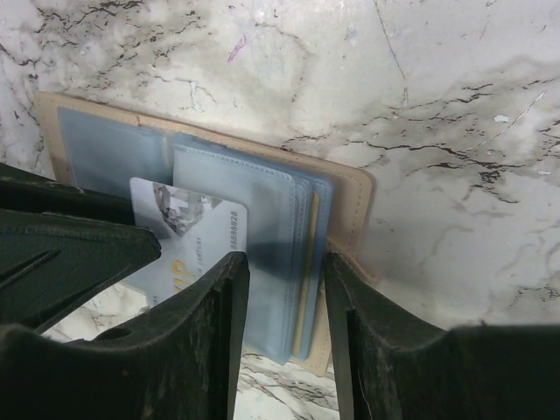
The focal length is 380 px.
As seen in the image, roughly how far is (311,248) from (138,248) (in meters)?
0.07

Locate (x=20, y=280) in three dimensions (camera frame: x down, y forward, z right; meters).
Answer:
(0.026, 0.145, -0.097)

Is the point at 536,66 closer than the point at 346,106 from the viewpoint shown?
Yes

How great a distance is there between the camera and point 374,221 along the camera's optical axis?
14.0 cm

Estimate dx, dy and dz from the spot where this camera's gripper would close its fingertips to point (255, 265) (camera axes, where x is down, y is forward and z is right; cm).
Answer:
(0.3, 1.0, -1.3)

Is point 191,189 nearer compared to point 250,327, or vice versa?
point 191,189

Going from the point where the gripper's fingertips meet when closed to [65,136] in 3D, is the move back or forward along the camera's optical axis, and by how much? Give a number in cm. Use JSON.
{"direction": "forward", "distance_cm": 4.3}

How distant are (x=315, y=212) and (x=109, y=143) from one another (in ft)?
0.34

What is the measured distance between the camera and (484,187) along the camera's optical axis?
0.12m

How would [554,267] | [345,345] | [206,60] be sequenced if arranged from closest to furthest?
1. [345,345]
2. [554,267]
3. [206,60]

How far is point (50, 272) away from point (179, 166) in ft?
0.21

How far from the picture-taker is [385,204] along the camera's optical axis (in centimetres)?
13.5

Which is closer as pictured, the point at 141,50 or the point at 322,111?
the point at 322,111

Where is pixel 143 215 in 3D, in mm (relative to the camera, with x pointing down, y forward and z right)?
(2, 167, -59)

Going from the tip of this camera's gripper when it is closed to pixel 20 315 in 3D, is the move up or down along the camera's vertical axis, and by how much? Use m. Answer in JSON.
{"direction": "down", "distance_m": 0.021}

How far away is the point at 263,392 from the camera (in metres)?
0.22

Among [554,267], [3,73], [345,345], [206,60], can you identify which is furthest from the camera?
[3,73]

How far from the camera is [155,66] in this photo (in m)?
0.15

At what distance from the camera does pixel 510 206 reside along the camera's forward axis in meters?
0.12

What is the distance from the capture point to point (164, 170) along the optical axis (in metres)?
0.17

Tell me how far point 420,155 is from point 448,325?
0.228 feet

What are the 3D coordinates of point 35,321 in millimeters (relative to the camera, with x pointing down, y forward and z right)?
(44, 152, -96)

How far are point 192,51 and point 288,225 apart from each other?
7.5cm

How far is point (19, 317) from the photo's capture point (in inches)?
5.93

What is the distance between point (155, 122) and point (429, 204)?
0.384 feet

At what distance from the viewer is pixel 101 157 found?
0.18 meters

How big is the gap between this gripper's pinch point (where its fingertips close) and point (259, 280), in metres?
0.02
